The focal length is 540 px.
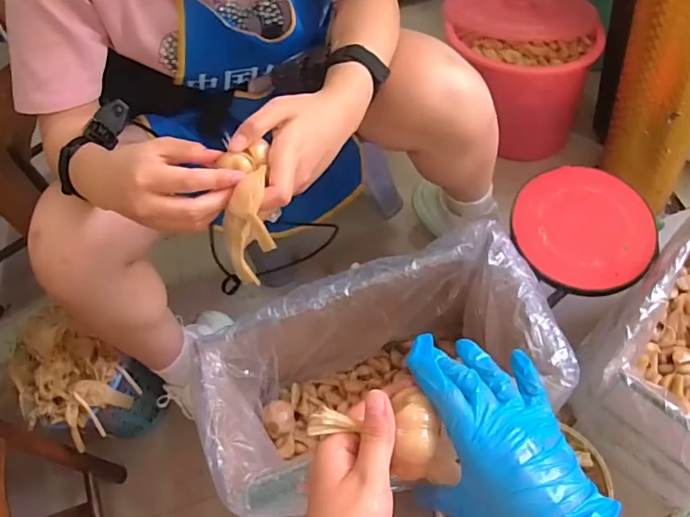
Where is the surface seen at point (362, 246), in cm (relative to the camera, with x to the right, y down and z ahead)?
(3.5, -2.4, 112.0)

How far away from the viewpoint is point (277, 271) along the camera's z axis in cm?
108.7

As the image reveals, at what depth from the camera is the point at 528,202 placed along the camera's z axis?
78.3 cm

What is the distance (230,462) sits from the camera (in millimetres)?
606

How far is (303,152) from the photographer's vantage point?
0.420 m

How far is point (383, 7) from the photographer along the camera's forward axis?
0.550 metres

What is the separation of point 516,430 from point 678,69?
661 millimetres

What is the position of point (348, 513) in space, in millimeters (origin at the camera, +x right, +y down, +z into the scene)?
(0, 147, 289)

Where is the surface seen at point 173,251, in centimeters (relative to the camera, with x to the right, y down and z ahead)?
(-35.1, -2.2, 107.1)

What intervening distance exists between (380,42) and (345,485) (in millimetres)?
431

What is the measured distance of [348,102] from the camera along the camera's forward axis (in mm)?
470

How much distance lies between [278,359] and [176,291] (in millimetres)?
422

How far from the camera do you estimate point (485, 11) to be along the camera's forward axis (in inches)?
36.69

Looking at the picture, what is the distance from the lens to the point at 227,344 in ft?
2.239

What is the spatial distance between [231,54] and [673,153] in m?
0.722

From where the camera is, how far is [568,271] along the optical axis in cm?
70.4
